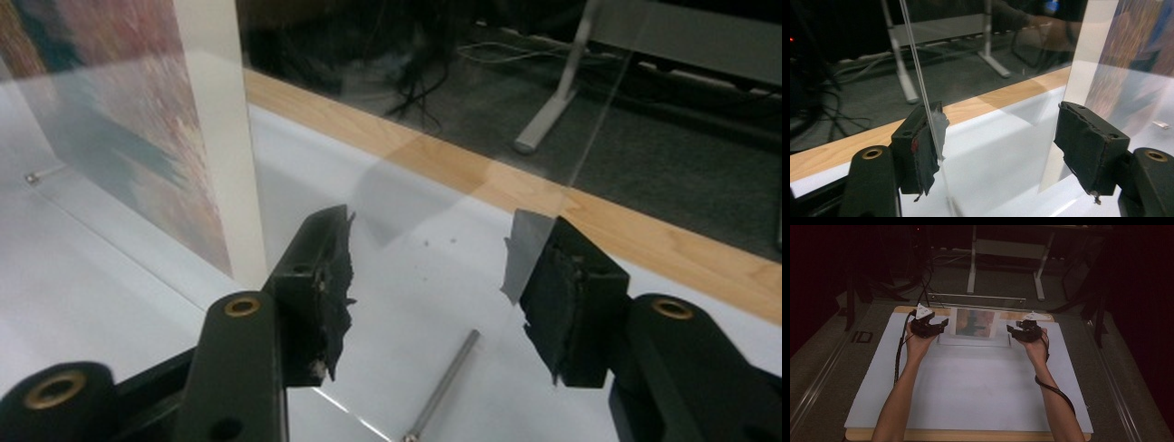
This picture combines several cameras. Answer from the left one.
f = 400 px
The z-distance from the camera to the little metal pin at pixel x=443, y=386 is 7.8 inches.
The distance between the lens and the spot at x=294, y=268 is 3.0 inches.
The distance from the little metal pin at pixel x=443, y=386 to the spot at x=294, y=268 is 5.9 inches.
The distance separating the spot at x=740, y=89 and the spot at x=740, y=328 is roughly 75.6 inches.
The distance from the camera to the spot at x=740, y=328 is 8.7 inches.
